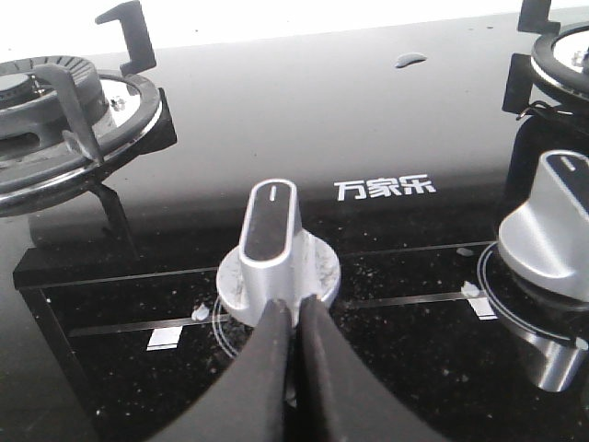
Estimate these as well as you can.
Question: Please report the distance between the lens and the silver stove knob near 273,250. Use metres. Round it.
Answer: 0.13

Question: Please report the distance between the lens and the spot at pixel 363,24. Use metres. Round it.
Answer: 0.53

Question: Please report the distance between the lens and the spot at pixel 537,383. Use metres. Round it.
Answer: 0.13

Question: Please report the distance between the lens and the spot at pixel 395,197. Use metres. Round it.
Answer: 0.22

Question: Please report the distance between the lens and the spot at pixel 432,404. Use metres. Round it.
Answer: 0.13

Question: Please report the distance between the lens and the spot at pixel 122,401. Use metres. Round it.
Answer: 0.14

